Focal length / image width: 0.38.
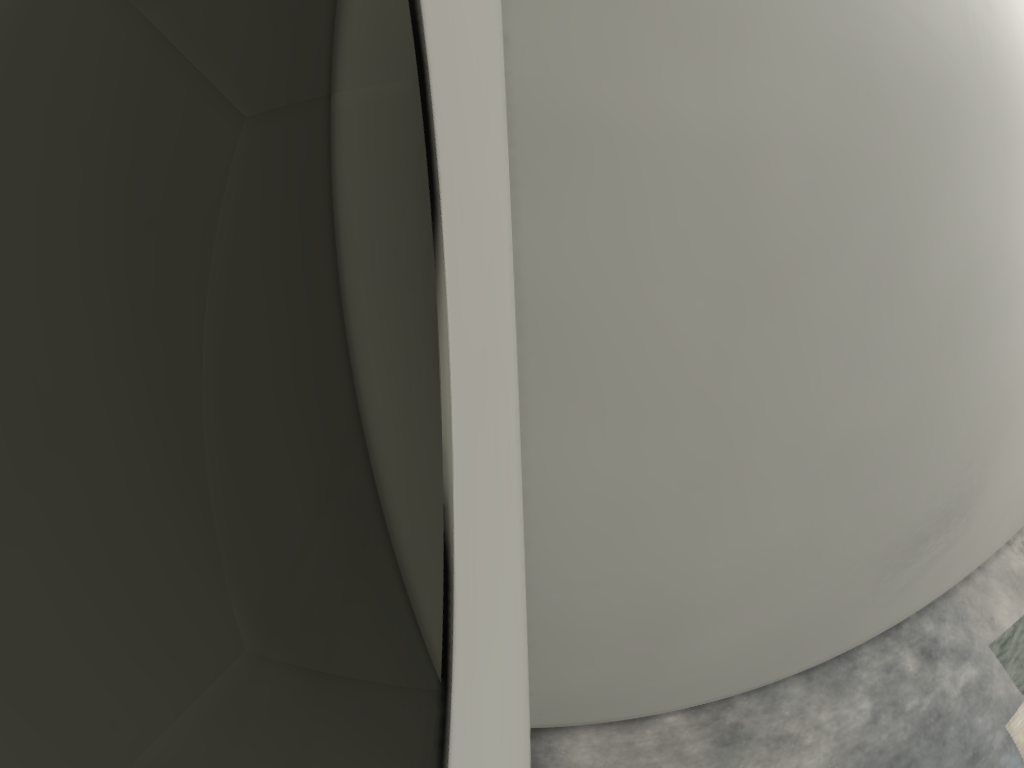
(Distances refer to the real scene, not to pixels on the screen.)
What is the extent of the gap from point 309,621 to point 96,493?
19.8 cm

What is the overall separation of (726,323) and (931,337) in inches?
15.55

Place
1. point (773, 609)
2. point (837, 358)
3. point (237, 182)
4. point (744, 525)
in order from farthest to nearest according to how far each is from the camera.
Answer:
point (773, 609) > point (744, 525) > point (837, 358) > point (237, 182)

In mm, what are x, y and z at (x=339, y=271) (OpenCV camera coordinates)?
(-158, -103, 327)

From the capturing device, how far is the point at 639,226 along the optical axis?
311mm

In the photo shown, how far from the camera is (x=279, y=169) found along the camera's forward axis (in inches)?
8.47

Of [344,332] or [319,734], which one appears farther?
[344,332]

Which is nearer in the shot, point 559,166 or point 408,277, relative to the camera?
point 559,166

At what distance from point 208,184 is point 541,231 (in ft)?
0.828

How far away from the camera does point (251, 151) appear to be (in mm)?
180

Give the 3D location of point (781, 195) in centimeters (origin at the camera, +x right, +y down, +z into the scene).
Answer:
(26.3, -18.4, 29.1)

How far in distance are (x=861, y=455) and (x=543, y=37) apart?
0.632 meters

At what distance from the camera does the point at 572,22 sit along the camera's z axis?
0.243 metres

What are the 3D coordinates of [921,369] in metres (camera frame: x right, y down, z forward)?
(0.592, -0.021, 0.348)

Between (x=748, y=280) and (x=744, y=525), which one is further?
(x=744, y=525)

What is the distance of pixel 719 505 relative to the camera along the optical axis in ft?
1.358

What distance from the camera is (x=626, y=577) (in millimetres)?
454

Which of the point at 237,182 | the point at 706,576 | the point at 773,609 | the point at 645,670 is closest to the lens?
the point at 237,182

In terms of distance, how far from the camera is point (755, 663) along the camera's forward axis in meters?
0.577

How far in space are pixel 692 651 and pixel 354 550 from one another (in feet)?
1.970

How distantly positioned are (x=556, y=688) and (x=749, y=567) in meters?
0.407

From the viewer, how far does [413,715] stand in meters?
0.400

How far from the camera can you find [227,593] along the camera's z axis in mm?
155
